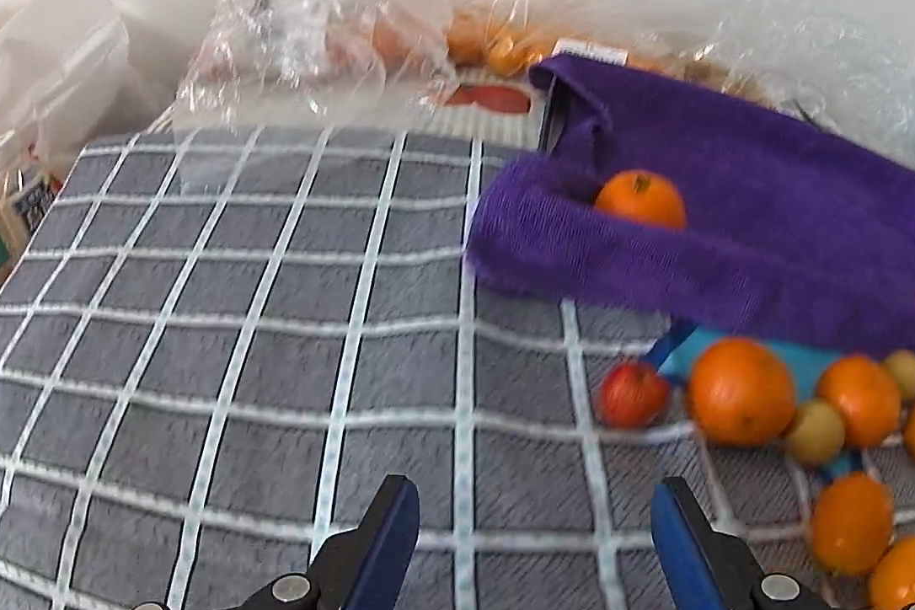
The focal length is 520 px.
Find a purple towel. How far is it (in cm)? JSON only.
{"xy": [797, 217], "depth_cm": 29.0}
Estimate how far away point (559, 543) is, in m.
0.145
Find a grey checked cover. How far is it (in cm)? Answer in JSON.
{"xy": [249, 361], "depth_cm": 16.6}
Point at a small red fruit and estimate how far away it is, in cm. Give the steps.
Pixel: (633, 394)
Opposite edges: (604, 426), (656, 371)
Size in pixels = √((656 − 604)² + (426 − 371)²) = 76 px
True size ≈ 2.5 cm
Distance = focal length × true size / size in pixels = 520 × 2.5 / 76 = 17.1 cm
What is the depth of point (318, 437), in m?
0.154
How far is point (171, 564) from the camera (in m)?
0.115
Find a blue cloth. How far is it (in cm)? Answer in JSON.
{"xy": [679, 352], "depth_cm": 20.2}
